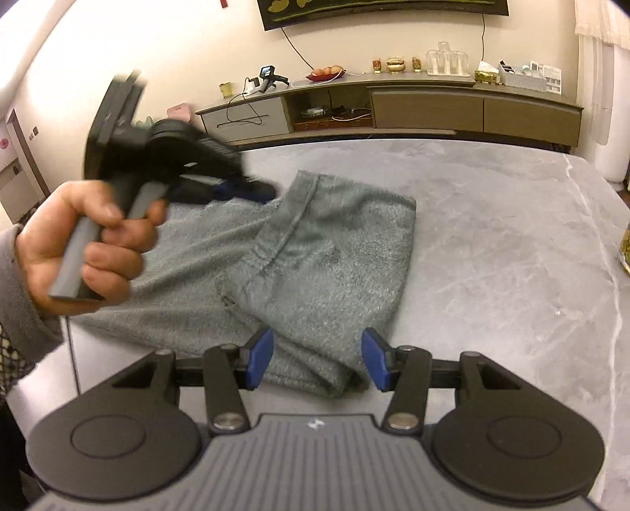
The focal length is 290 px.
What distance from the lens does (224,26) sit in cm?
143.7

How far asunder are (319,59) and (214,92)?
0.861 meters

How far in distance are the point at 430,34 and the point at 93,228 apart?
6.316 feet

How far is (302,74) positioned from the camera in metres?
1.626

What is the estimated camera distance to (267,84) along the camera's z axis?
1.496 meters

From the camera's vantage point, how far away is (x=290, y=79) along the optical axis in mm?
1661

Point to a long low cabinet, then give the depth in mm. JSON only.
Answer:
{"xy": [394, 106], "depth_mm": 1339}

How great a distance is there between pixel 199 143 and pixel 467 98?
1540 mm

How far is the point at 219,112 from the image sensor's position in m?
1.604

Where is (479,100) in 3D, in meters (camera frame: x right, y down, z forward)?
(0.830, -0.886, 1.156)

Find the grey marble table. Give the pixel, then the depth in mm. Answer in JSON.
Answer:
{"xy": [492, 220], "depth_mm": 292}

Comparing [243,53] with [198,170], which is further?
[243,53]

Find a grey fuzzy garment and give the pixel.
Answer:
(299,252)

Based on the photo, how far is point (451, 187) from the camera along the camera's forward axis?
0.353m

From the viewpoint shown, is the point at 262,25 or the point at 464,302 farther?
the point at 262,25

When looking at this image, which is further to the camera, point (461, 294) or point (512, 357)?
point (461, 294)

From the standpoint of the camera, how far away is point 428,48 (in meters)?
1.289

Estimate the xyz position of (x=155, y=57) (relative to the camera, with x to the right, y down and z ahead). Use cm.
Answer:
(-132.2, -175.9, 165.5)

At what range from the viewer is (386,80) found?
50.74 inches

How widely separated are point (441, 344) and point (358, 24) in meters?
1.904
